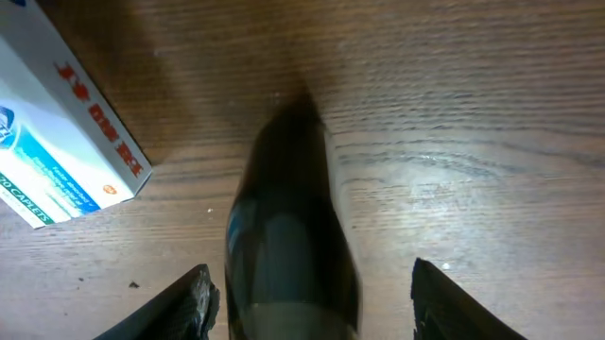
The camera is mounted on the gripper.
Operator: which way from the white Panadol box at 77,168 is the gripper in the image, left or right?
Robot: right
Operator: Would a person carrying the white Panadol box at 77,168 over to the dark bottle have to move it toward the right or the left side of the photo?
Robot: right
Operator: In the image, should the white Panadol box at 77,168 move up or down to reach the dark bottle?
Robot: down
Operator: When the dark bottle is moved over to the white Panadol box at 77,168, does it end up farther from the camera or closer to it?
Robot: farther
